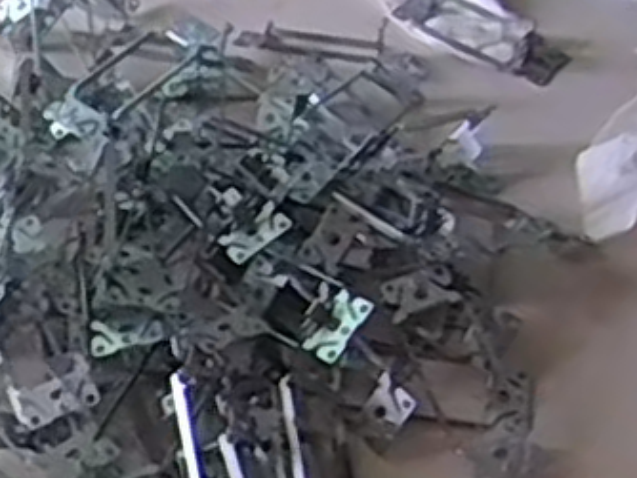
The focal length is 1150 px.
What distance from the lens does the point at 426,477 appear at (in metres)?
0.506

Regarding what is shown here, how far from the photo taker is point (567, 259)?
57.3cm

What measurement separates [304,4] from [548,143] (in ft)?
0.583

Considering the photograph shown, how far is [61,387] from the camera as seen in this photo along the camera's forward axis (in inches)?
19.31

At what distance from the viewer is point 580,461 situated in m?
0.519

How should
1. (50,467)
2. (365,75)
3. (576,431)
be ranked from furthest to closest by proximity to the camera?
1. (365,75)
2. (576,431)
3. (50,467)

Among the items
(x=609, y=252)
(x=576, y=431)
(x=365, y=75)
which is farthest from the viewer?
(x=365, y=75)

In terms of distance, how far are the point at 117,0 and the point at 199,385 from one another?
12.05 inches

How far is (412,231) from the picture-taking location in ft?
1.782

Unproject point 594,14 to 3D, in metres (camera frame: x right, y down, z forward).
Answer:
(0.165, -0.135, 0.710)

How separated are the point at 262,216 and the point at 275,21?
19.4cm

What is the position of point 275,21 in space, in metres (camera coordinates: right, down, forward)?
(-0.026, -0.131, 0.699)

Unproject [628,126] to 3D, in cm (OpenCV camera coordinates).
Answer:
(16.2, -5.9, 62.3)

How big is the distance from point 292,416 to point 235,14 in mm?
314

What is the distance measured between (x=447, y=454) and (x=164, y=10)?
0.343 metres

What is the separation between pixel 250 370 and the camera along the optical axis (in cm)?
54.4

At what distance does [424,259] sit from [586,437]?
0.354ft

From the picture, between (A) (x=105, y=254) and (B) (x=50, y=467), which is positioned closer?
(B) (x=50, y=467)

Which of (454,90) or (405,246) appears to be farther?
(454,90)

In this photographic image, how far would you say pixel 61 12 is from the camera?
0.674 m

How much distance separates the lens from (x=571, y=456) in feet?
1.701

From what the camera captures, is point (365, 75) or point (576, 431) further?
point (365, 75)

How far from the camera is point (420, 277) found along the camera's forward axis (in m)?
0.541
